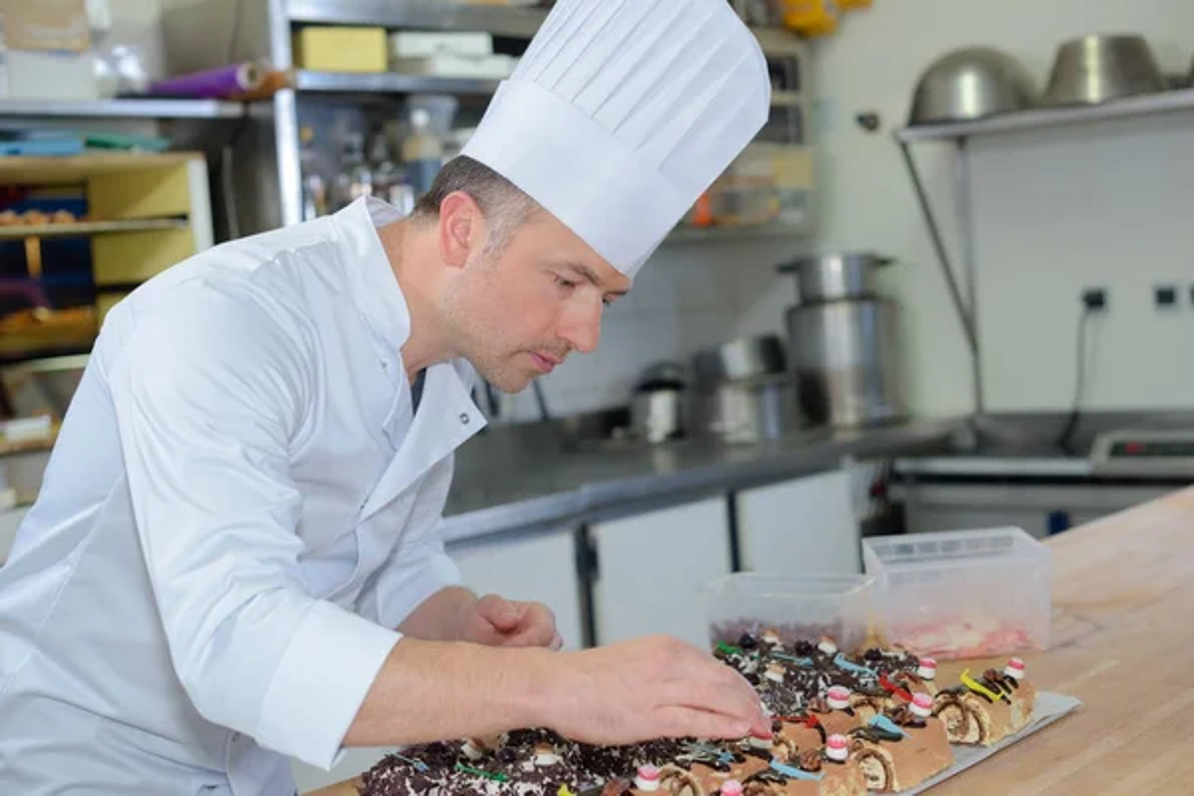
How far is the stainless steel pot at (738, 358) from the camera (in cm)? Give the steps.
Edge pixels: (692, 367), (786, 352)
Physical span ≈ 30.1 cm
Apparent span = √((786 − 692)² + (367 − 352)²) = 95 px
Focal length ≈ 1550 px
Depth = focal length × physical span / apparent span = 1550 × 30.1 / 95 = 491.1 cm
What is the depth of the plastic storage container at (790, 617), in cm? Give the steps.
Edge pixels: (706, 610), (872, 613)
Physical span ≈ 21.7 cm
Apparent span = √((872 − 706)² + (613 − 610)²) = 166 px
Depth = focal length × physical span / apparent span = 1550 × 21.7 / 166 = 202.6 cm
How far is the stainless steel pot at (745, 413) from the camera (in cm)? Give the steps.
Edge pixels: (701, 424), (801, 412)
Physical span ≈ 29.1 cm
Apparent span = √((801 − 701)² + (424 − 412)²) = 101 px
Depth = focal length × physical span / apparent span = 1550 × 29.1 / 101 = 446.6 cm
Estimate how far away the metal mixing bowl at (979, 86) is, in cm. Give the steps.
Edge pixels: (910, 106), (1033, 81)
Physical span ≈ 35.0 cm
Apparent span = √((1033 − 910)² + (106 − 81)²) = 126 px
Depth = focal length × physical span / apparent span = 1550 × 35.0 / 126 = 430.6 cm
